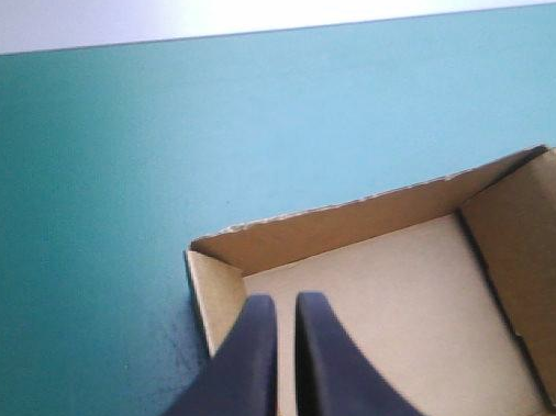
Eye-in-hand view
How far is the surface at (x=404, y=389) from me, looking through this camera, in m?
0.418 m.

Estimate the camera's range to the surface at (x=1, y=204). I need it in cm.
44.5 cm.

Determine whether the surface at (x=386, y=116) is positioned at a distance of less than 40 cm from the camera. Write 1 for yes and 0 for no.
0

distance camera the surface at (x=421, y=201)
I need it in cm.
39.5 cm.

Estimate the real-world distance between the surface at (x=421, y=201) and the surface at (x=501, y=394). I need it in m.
0.165 m.

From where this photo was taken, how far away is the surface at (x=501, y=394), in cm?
42.4 cm.

